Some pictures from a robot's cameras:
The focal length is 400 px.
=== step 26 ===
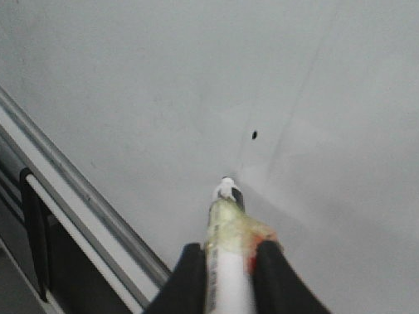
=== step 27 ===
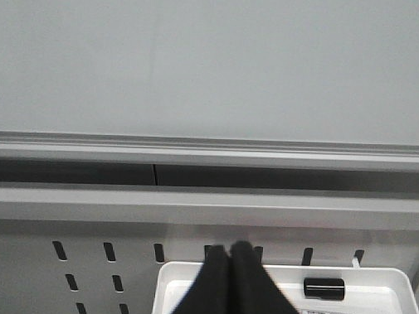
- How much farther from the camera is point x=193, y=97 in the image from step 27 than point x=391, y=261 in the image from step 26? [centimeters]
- 8.6cm
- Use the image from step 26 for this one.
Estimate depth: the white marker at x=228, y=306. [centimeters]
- roughly 9.1cm
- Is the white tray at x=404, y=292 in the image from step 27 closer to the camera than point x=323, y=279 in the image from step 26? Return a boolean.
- false
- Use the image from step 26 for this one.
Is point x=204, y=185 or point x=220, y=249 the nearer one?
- point x=220, y=249
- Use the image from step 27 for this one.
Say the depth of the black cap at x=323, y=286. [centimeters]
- roughly 32.8cm
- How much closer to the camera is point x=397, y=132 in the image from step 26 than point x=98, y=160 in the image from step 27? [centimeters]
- 13.1cm
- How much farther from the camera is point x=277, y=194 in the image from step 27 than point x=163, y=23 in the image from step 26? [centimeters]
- 7.8cm
